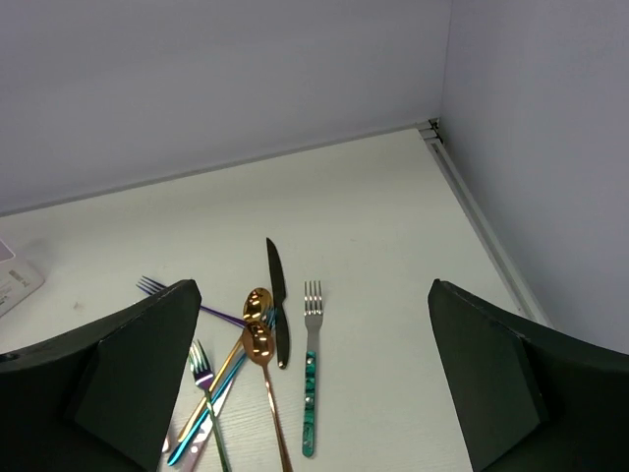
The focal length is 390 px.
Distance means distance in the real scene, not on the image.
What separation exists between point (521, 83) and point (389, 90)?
27.7 cm

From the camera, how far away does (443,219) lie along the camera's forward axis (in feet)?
1.918

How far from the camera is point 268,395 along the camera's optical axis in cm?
45.5

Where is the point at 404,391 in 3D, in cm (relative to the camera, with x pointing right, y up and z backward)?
(10.6, -17.8, -43.7)

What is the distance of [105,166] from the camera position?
74.8cm

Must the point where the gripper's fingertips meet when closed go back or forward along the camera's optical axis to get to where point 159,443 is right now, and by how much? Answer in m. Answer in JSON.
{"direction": "back", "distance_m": 0.035}

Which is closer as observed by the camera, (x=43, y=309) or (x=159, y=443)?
(x=159, y=443)

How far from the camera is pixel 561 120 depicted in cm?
40.8

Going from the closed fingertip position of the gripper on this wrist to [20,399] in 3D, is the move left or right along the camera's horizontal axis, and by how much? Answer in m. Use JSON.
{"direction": "left", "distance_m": 0.046}

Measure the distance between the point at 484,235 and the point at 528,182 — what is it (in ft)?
0.352

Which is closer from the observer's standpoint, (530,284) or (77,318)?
(530,284)

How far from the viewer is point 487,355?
9.7 cm

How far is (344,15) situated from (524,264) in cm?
45.7

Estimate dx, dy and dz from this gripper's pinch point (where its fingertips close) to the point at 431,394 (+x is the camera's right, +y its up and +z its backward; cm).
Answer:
(13.5, -15.8, -28.1)

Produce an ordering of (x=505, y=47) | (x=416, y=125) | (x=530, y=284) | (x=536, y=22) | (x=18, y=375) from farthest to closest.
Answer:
(x=416, y=125), (x=530, y=284), (x=505, y=47), (x=536, y=22), (x=18, y=375)

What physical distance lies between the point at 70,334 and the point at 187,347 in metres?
0.050

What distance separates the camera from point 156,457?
0.112 meters

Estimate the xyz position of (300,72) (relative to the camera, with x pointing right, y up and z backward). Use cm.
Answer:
(-1.8, 27.6, -65.8)

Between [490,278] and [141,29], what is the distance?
0.618 metres

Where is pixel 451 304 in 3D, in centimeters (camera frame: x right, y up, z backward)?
(4.5, -2.2, -12.3)

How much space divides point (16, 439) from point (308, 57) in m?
0.666

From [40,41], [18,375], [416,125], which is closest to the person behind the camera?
[18,375]

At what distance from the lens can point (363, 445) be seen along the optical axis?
1.340 feet

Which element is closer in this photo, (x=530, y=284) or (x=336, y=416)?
(x=336, y=416)

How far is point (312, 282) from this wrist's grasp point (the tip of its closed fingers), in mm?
404

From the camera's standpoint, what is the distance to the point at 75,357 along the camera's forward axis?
7.5 centimetres

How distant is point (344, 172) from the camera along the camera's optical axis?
68.6cm
